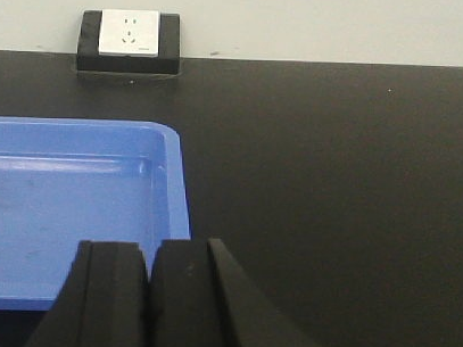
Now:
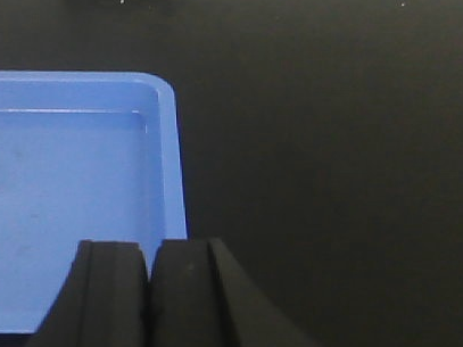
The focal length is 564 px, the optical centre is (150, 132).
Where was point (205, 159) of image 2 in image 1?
[207, 194]
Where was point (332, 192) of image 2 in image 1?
[328, 222]
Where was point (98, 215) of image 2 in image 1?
[104, 232]
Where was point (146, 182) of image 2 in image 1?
[150, 210]
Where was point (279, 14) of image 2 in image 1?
[275, 94]
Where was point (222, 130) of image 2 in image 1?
[223, 173]
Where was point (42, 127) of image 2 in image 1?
[55, 166]
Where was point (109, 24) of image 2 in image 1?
[120, 97]
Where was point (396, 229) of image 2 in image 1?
[391, 250]
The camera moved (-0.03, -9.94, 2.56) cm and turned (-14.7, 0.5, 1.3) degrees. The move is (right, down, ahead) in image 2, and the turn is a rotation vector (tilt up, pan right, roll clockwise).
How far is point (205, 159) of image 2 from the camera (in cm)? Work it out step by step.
In image 1: (207, 194)
Lens distortion: small
With the camera's turn undone = (207, 194) rotated by (14.7, -0.5, -1.3) degrees = (202, 47)
Parallax in y = 47 − 159 = -112 px
Pixels from centre = 47 − 132 = -85 px
Depth = (focal length × move down − pixels from centre × move ahead) / parallax = (564 × (-9.94) − (-85) × 2.56) / (-112) = (-5606.16 − (-217.6)) / (-112) = -5388.56 / (-112) = 48.1 cm
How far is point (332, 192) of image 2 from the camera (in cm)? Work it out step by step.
In image 1: (328, 222)
Lens distortion: small
With the camera's turn undone = (328, 222) rotated by (14.7, -0.5, -1.3) degrees = (322, 72)
Parallax in y = 72 − 192 = -120 px
Pixels from centre = 72 − 132 = -60 px
Depth = (focal length × move down − pixels from centre × move ahead) / parallax = (564 × (-9.94) − (-60) × 2.56) / (-120) = (-5606.16 − (-153.6)) / (-120) = -5452.56 / (-120) = 45.4 cm
